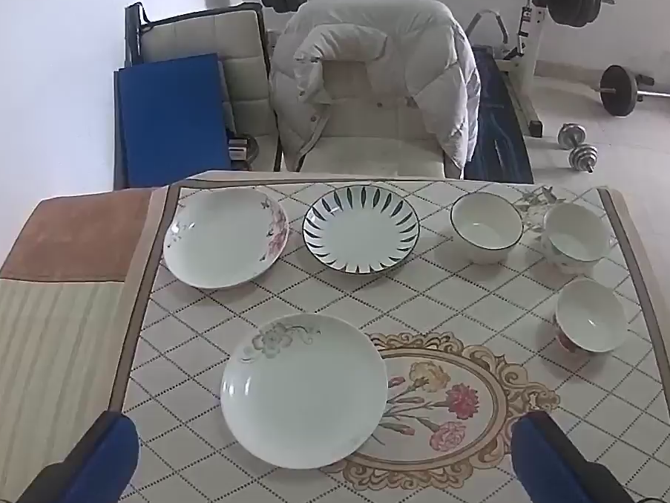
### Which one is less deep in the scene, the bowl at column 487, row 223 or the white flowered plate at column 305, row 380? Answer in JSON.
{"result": "white flowered plate"}

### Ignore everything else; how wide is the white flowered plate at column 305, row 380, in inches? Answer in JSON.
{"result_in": 8.1}

